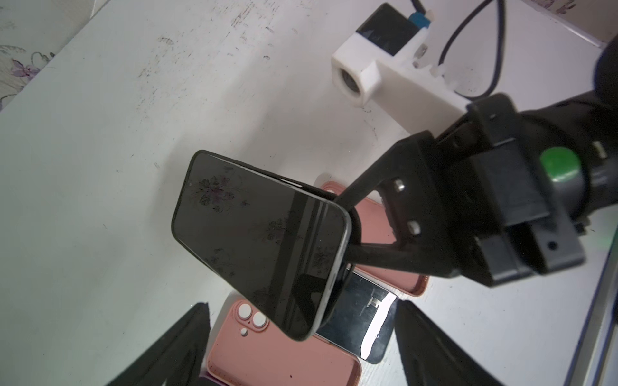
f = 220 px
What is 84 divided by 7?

12

Would you say the pink case near column 284, row 364 lies more than 40 cm from where the camera is?

nope

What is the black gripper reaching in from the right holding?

It is holding a phone-like object with a glossy dark face.

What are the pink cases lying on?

They are lying on a white surface.

Depth-wise, how much farther is the spot at column 79, row 36 than the spot at column 69, row 268? (in centimeters) Leave out the unit.

4.7

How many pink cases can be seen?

Two pink cases.

Tell me the distance from the viewpoint to the spot at column 497, row 134. (in centimeters) Leave out the unit.

8.9

